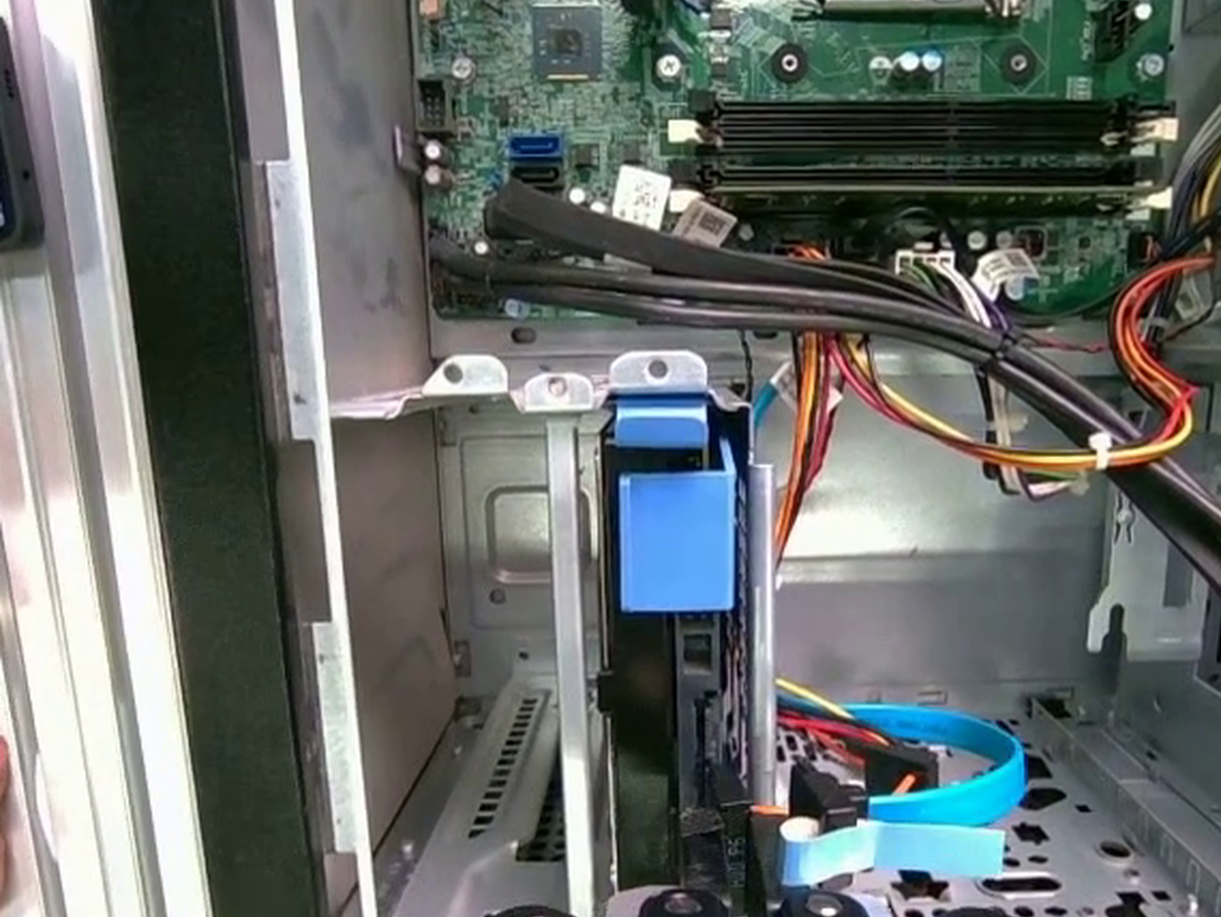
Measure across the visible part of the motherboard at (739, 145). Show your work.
True span ~ 23.6 cm
Edge pixels: (416, 145), (1162, 145)
Span in pixels = 1162 - 416 = 746 px
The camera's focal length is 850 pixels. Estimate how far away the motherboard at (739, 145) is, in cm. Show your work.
Distance from the camera = focal length * true span / span in pixels = 850 * 23.6 / 746 = 26.9 cm
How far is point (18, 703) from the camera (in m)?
0.326
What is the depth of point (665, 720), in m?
0.166
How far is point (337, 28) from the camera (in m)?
0.213
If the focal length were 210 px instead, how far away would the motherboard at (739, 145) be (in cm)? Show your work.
Distance from the camera = focal length * true span / span in pixels = 210 * 23.6 / 746 = 6.6 cm
